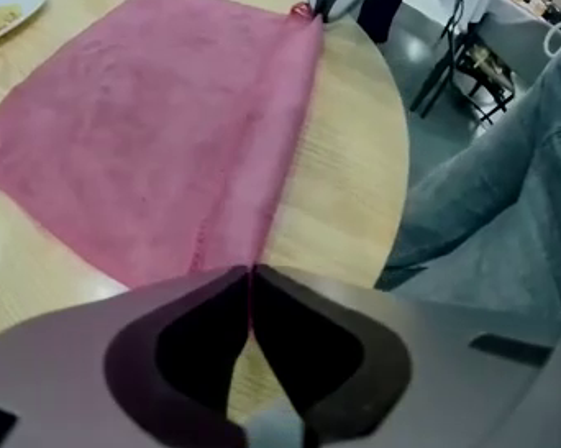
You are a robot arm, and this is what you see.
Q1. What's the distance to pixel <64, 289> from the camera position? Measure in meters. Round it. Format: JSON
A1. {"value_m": 0.10}

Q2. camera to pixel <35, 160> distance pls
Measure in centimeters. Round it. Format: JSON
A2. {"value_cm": 11}

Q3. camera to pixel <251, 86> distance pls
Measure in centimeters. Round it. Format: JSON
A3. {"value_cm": 16}

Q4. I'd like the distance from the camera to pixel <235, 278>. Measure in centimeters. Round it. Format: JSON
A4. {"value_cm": 11}

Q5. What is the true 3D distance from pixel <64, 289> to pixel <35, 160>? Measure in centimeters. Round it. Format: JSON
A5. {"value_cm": 9}

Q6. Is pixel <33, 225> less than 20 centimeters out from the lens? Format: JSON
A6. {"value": true}

